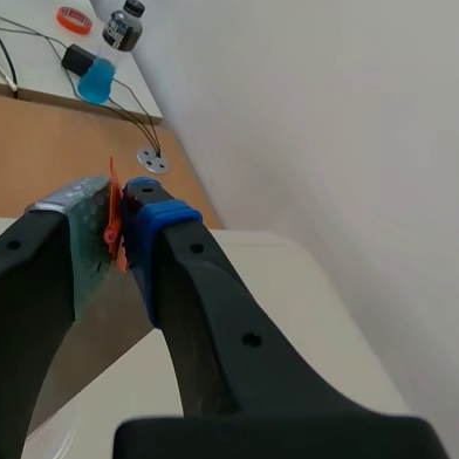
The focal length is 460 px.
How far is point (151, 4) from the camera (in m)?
1.178
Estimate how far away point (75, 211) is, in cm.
10.8
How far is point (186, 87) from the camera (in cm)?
103.6
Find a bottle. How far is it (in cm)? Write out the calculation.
Location: (123, 31)
Edge pixels: (87, 100), (137, 0)
Span in the image = √((137 − 87)² + (100 − 0)²) = 112 px
Real span ≈ 22.7 cm
Distance from the camera = focal length × real span / span in the image = 460 × 22.7 / 112 = 93.2 cm
